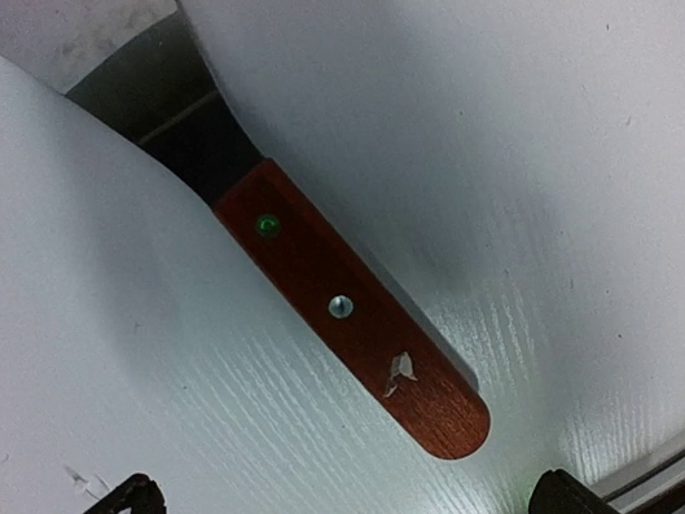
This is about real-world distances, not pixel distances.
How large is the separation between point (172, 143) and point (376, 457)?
13.2cm

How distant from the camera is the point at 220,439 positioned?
0.155 metres

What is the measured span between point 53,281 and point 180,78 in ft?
0.277

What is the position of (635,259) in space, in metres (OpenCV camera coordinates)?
(0.104, 0.000, 0.136)

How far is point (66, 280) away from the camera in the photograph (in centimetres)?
13.7

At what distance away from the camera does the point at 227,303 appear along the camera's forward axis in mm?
140

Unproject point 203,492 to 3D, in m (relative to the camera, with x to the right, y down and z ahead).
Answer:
(-0.059, 0.098, 0.164)

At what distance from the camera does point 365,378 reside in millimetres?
130

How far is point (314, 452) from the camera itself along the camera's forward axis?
0.157 meters

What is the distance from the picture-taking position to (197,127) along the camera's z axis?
12.4cm

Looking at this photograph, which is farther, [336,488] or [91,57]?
[336,488]

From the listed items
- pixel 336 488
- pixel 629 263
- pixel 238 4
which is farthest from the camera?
pixel 336 488

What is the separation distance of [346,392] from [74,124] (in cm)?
12.9

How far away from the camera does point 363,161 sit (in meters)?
0.127

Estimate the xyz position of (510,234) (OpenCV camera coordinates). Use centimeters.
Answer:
(5.3, -0.7, 13.3)

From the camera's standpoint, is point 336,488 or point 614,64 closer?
point 614,64

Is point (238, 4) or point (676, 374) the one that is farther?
point (676, 374)

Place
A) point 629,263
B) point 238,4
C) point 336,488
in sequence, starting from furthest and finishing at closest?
point 336,488, point 629,263, point 238,4

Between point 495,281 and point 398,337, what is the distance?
38 millimetres

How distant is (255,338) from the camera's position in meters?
0.143

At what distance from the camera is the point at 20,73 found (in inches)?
4.59

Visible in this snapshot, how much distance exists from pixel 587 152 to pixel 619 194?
2.0 cm

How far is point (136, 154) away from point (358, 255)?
7.6 centimetres
